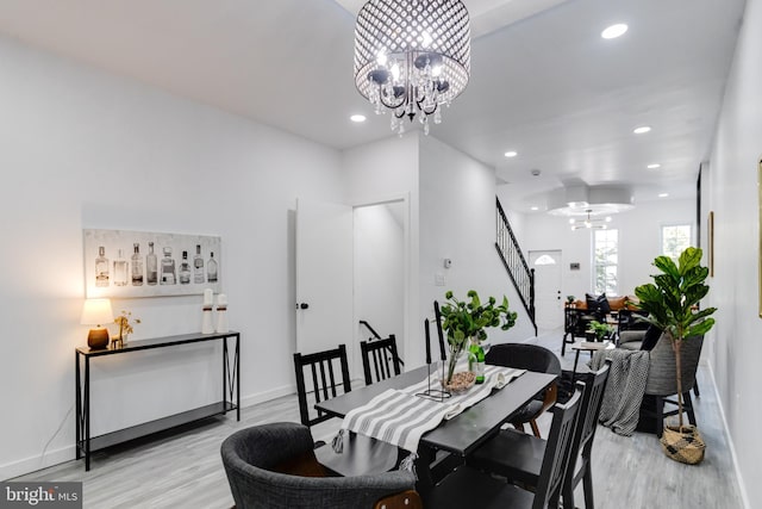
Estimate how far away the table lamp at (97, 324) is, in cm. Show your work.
Endpoints: (97, 298), (97, 350)
Physical size ≈ 37.5 cm
Size in the image = 350 − 298 = 52 px
Focal length ≈ 410 px
Depth = focal length × physical size ÷ size in the image = 410 × 37.5 ÷ 52 = 295.7 cm
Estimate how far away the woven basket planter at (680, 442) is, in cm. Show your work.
Endpoints: (661, 444), (705, 444)
Physical size ≈ 31.4 cm
Size in the image = 705 − 661 = 44 px
Depth = focal length × physical size ÷ size in the image = 410 × 31.4 ÷ 44 = 292.6 cm
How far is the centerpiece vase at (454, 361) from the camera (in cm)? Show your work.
Endpoints: (457, 342), (451, 384)
Physical size ≈ 22.6 cm
Size in the image = √((457 − 451)² + (384 − 342)²) = 42 px
Depth = focal length × physical size ÷ size in the image = 410 × 22.6 ÷ 42 = 220.6 cm
